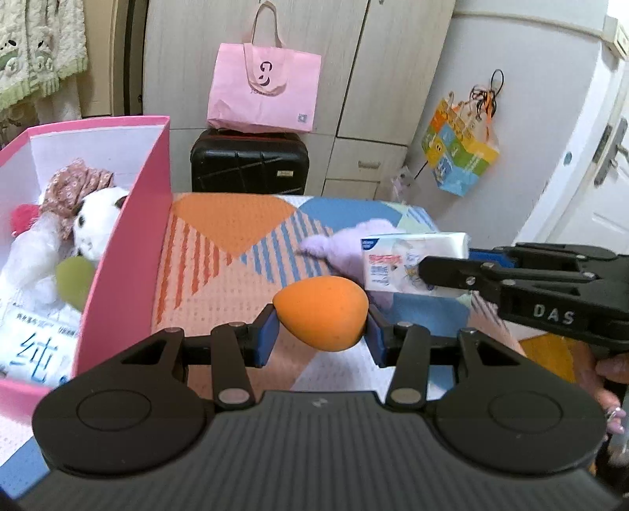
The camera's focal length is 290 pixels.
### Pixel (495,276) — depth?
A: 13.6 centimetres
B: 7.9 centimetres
A

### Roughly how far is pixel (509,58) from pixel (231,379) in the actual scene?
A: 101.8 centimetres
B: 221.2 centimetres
A

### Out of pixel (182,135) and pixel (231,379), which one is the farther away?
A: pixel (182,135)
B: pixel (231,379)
A

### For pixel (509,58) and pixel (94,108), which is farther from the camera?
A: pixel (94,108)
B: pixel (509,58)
A

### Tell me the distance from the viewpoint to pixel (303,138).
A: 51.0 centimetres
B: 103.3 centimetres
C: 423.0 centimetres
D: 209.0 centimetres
B

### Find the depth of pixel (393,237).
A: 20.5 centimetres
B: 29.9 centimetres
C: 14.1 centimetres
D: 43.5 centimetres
A

